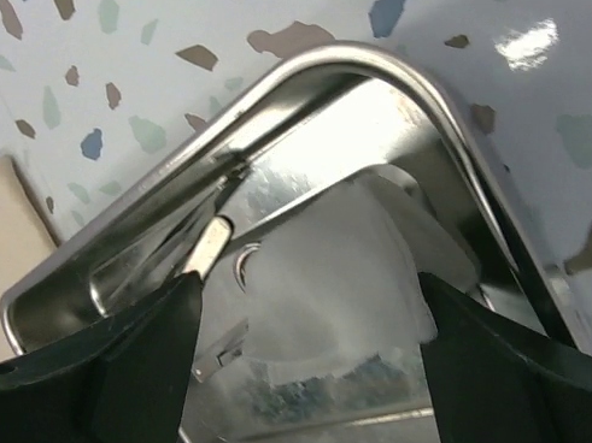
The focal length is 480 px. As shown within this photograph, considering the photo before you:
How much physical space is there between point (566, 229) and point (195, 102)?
0.436 feet

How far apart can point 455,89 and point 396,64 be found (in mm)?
45

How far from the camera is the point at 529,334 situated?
0.306 feet

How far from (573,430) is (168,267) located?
0.620 ft

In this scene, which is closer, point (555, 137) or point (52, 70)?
point (555, 137)

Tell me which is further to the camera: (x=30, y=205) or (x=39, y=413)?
(x=30, y=205)

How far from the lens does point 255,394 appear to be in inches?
8.91

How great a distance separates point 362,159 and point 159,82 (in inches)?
3.44

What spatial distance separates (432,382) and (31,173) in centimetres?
22.5

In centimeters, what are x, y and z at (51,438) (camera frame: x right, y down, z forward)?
(-3.3, 3.0, 6.4)

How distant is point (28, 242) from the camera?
0.865ft

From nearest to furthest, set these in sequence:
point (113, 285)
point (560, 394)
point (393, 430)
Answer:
point (560, 394) < point (393, 430) < point (113, 285)

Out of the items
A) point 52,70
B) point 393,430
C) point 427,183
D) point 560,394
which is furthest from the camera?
point 52,70

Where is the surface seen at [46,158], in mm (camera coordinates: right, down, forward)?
(-124, -31, 239)

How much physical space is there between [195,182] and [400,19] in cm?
9.5

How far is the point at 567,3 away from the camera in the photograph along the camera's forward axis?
114 millimetres

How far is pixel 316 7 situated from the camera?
0.474ft

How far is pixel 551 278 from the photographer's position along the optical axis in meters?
0.138

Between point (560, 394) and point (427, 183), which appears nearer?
point (560, 394)

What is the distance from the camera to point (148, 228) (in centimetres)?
21.4

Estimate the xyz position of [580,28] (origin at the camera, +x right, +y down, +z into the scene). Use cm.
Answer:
(7.0, -4.8, 11.4)

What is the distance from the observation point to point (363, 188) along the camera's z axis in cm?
14.9

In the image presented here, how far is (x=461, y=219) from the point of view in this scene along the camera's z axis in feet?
0.475
